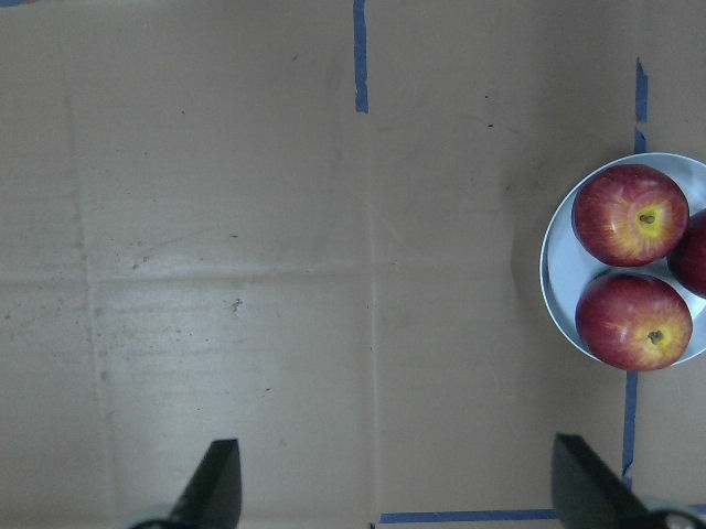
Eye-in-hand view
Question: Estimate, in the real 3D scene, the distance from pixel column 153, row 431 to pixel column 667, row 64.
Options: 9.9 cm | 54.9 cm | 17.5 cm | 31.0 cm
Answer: 54.9 cm

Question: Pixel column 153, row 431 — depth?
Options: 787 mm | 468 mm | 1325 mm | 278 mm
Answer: 468 mm

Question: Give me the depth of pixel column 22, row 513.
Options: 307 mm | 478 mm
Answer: 478 mm

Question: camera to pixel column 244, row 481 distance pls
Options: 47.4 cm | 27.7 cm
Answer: 47.4 cm

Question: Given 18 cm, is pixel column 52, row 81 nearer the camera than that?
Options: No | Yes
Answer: No

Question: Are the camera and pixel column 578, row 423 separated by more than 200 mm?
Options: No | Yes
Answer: Yes

